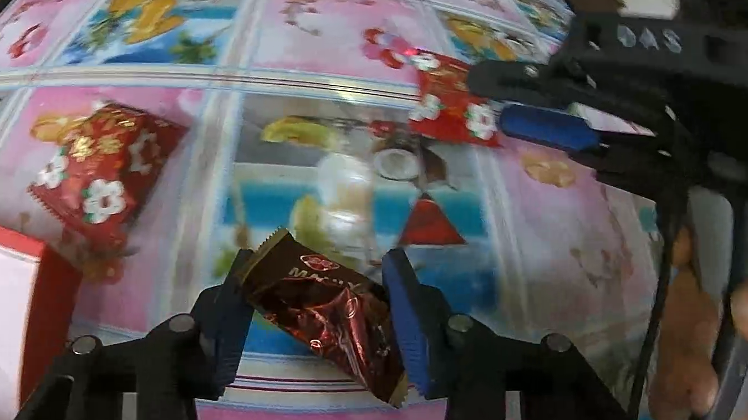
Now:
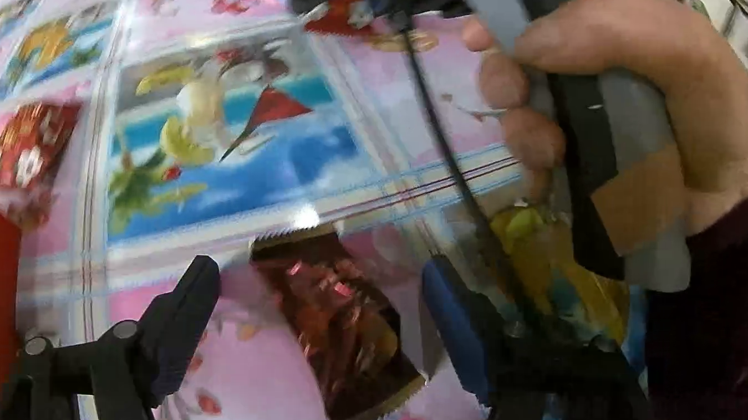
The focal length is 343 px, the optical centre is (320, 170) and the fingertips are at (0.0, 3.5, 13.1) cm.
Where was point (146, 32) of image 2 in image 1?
[278, 49]
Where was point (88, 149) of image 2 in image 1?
[189, 196]
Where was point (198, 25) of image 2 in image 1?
[345, 66]
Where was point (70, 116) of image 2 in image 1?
[170, 140]
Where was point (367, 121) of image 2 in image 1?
[511, 269]
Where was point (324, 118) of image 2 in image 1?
[474, 256]
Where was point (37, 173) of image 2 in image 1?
[115, 213]
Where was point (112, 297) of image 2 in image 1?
[206, 413]
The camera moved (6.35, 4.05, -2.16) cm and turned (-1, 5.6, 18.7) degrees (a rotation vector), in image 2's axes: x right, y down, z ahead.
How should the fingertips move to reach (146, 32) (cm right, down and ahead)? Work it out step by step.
Same point in image 1: (278, 49)
Lens distortion: too large to triangulate
Estimated depth ≈ 22.1 cm
Right of the camera ≈ -13.3 cm
Down from the camera ≈ -10.4 cm
Offset = (right, down, depth) - fingertips = (-13.3, -10.4, 22.1) - (0.0, 3.5, 13.1) = (-13.3, -13.9, 9.0) cm
Between the fingers? no
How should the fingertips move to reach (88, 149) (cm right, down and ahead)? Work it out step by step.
Same point in image 1: (189, 196)
Lens distortion: too large to triangulate
Estimated depth ≈ 15.5 cm
Right of the camera ≈ -12.6 cm
Down from the camera ≈ -1.1 cm
Offset = (right, down, depth) - fingertips = (-12.6, -1.1, 15.5) - (0.0, 3.5, 13.1) = (-12.6, -4.6, 2.4) cm
Between the fingers? no
